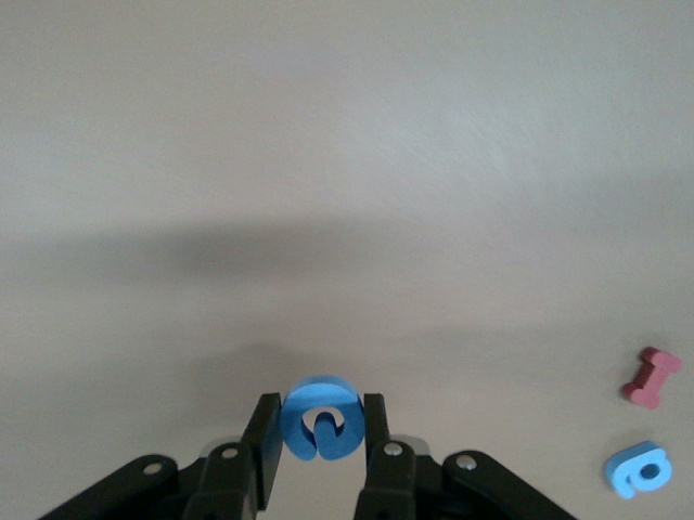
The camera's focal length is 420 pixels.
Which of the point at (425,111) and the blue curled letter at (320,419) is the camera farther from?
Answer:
the point at (425,111)
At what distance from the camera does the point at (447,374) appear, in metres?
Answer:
0.231 metres
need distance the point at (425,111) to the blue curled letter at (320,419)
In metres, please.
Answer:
0.152 metres
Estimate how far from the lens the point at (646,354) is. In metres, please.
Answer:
0.226 metres
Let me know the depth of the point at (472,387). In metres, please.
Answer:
0.232 metres
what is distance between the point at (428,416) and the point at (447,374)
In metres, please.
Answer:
0.027 metres
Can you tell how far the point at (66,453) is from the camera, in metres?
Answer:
0.240 metres
